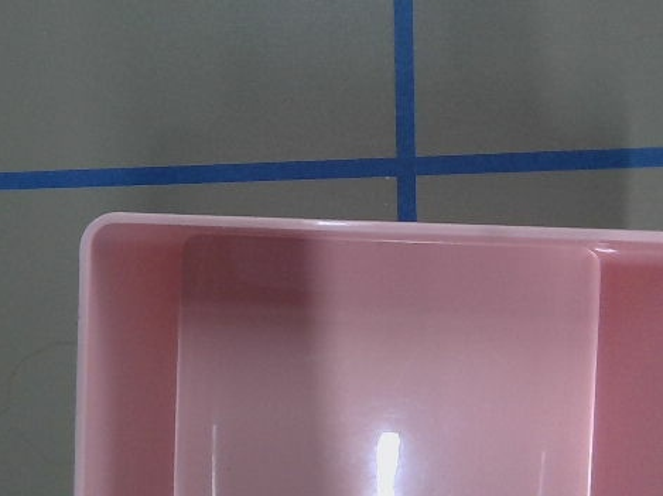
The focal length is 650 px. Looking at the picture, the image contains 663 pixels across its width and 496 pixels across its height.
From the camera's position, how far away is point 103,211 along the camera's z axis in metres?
0.363

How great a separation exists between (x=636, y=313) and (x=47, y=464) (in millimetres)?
325

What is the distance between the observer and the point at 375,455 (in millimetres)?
357

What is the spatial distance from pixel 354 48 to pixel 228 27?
0.070m

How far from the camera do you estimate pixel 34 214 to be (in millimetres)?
366

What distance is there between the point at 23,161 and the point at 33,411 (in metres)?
0.144

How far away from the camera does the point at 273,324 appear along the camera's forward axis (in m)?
0.357

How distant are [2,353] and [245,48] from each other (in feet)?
0.732

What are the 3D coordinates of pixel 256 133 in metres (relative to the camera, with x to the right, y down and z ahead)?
(-0.041, -0.063, 0.354)

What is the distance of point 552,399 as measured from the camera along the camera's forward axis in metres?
0.349

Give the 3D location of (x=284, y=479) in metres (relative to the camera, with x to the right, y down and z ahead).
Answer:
(-0.026, 0.127, 0.362)

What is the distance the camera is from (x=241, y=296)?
1.171ft

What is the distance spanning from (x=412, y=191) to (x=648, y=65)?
0.135m

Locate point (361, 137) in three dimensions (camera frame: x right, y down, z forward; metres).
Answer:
(0.016, -0.059, 0.350)

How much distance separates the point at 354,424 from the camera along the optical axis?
357mm

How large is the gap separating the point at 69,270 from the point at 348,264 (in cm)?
15.8

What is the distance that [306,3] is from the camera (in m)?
0.348

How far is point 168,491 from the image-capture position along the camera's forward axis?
0.359 m
